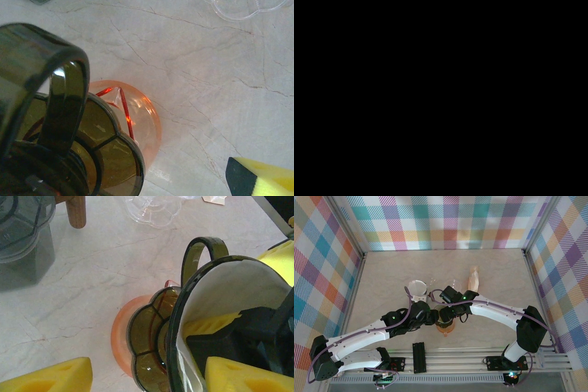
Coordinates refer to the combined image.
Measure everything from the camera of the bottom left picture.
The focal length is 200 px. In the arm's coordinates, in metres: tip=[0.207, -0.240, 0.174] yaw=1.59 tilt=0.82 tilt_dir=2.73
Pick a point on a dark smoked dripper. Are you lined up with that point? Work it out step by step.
Dark smoked dripper: at (150, 347)
Going straight down, the gripper lands at: (91, 356)
Error right in the image ≈ 0.030 m
Error up in the image ≈ 0.009 m
Image right, in the arm's axes = (cos(yaw), sin(yaw)) = (cos(1.59), sin(1.59)) = (-0.019, 1.000)
Image up, in the arm's axes = (-sin(yaw), cos(yaw)) = (-1.000, -0.019)
Move = error right × image right + error up × image up = 0.030 × (-0.019, 1.000) + 0.009 × (-1.000, -0.019) = (-0.010, 0.030) m
New position = tip + move = (0.207, -0.240) + (-0.010, 0.030) = (0.197, -0.210) m
Length of the move = √((-0.010)² + 0.030²) = 0.032 m
Lined up (within 0.02 m)? 0.032 ≥ 0.02, so no
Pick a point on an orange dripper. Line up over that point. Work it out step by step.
Orange dripper: at (120, 340)
Going straight down, the gripper lands at: (91, 356)
Error right in the image ≈ 0.031 m
Error up in the image ≈ 0.019 m
Image right, in the arm's axes = (cos(yaw), sin(yaw)) = (cos(1.59), sin(1.59)) = (-0.019, 1.000)
Image up, in the arm's axes = (-sin(yaw), cos(yaw)) = (-1.000, -0.019)
Move = error right × image right + error up × image up = 0.031 × (-0.019, 1.000) + 0.019 × (-1.000, -0.019) = (-0.020, 0.031) m
New position = tip + move = (0.207, -0.240) + (-0.020, 0.031) = (0.187, -0.209) m
Length of the move = √((-0.020)² + 0.031²) = 0.037 m
Lined up before the move (within 0.02 m)? 0.037 ≥ 0.02, so no
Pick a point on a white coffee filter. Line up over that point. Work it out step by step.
White coffee filter: at (238, 285)
Going straight down, the gripper lands at: (91, 356)
Error right in the image ≈ 0.059 m
Error up in the image ≈ 0.046 m
Image right, in the arm's axes = (cos(yaw), sin(yaw)) = (cos(1.59), sin(1.59)) = (-0.019, 1.000)
Image up, in the arm's axes = (-sin(yaw), cos(yaw)) = (-1.000, -0.019)
Move = error right × image right + error up × image up = 0.059 × (-0.019, 1.000) + 0.046 × (-1.000, -0.019) = (-0.047, 0.058) m
New position = tip + move = (0.207, -0.240) + (-0.047, 0.058) = (0.160, -0.182) m
Length of the move = √((-0.047)² + 0.058²) = 0.075 m
Lined up before the move (within 0.02 m)? 0.075 ≥ 0.02, so no
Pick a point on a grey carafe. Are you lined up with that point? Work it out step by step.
Grey carafe: at (15, 233)
Going straight down, the gripper lands at: (91, 356)
Error right in the image ≈ -0.073 m
Error up in the image ≈ 0.085 m
Image right, in the arm's axes = (cos(yaw), sin(yaw)) = (cos(1.59), sin(1.59)) = (-0.019, 1.000)
Image up, in the arm's axes = (-sin(yaw), cos(yaw)) = (-1.000, -0.019)
Move = error right × image right + error up × image up = -0.073 × (-0.019, 1.000) + 0.085 × (-1.000, -0.019) = (-0.084, -0.075) m
New position = tip + move = (0.207, -0.240) + (-0.084, -0.075) = (0.123, -0.315) m
Length of the move = √((-0.084)² + (-0.075)²) = 0.113 m
Lined up (within 0.02 m)? 0.113 ≥ 0.02, so no
